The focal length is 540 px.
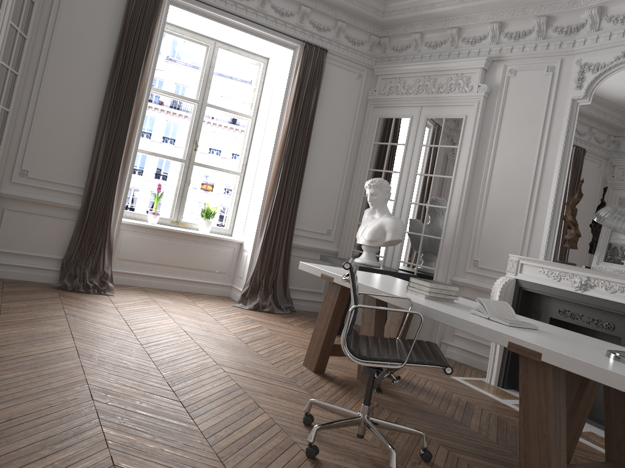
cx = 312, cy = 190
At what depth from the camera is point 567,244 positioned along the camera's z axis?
450cm

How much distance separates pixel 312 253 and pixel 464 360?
7.08ft

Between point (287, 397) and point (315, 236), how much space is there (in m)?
3.39

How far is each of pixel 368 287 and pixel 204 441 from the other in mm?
1398

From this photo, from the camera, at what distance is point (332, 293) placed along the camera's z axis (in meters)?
3.92

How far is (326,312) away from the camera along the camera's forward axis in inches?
155

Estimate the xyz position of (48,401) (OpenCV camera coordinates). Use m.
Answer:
(-1.24, 1.00, 2.54)

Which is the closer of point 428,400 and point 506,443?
point 506,443

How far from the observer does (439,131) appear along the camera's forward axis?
5985 millimetres

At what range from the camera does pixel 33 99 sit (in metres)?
5.06

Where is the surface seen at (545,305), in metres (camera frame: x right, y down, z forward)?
(1.96, 0.97, 4.54)

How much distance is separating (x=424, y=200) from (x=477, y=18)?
2.05 m

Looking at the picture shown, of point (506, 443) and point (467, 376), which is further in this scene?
point (467, 376)

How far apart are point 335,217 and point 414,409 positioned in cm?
339

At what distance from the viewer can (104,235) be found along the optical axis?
210 inches

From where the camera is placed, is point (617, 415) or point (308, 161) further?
point (308, 161)

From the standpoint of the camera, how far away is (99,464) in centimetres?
208

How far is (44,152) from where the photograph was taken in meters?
5.13

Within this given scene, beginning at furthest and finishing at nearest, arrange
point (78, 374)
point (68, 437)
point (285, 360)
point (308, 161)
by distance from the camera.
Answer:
point (308, 161) > point (285, 360) > point (78, 374) > point (68, 437)

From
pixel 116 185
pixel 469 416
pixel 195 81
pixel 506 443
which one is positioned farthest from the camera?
pixel 195 81

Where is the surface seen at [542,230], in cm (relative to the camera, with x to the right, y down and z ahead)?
(215, 38, 506)

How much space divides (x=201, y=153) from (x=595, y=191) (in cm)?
653

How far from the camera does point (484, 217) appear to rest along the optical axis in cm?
549
